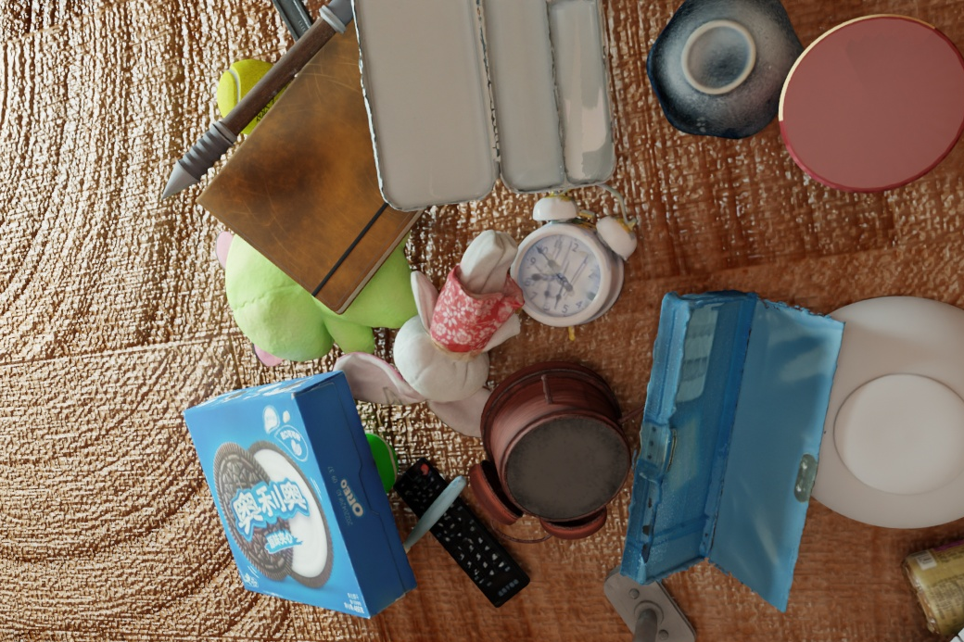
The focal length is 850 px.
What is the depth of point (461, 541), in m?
0.778
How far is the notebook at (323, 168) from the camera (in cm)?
69.2
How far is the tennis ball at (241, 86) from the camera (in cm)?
74.9
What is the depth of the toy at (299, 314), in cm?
75.0
